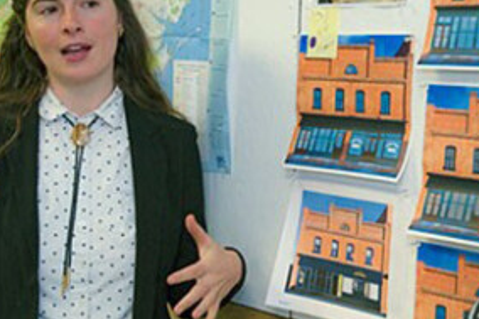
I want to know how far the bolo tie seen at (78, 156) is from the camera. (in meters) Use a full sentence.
Judging by eye, the bolo tie seen at (78, 156) is 1.76 meters from the camera.

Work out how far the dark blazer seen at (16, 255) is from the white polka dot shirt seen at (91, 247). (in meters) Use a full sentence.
The dark blazer seen at (16, 255) and the white polka dot shirt seen at (91, 247) sit about 0.11 meters from each other.

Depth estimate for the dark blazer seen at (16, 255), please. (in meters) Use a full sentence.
The camera sees the dark blazer seen at (16, 255) at a depth of 1.71 meters.

